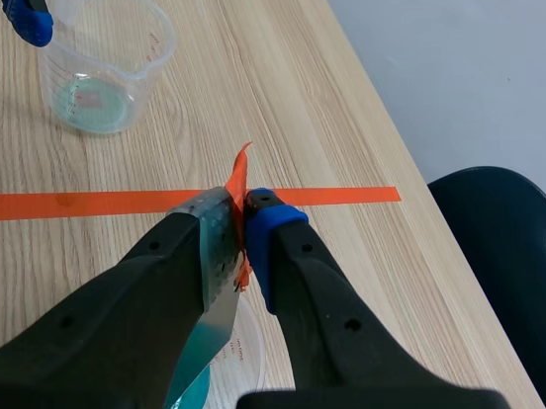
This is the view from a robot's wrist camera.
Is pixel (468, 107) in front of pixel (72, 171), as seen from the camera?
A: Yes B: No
B
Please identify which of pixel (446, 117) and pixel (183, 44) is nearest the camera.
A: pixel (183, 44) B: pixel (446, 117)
A
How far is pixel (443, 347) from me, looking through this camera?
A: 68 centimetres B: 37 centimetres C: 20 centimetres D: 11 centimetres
B
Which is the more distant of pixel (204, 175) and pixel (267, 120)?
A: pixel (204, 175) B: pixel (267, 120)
B
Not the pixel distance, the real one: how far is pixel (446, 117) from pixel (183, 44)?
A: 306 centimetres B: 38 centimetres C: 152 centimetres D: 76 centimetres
D
